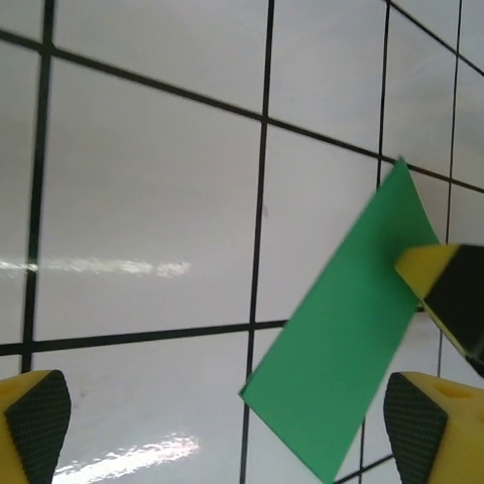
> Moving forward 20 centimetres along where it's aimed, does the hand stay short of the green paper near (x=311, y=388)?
no
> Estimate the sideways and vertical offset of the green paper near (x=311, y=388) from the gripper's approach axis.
right by 4.8 centimetres, down by 9.7 centimetres
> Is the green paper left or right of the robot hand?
right
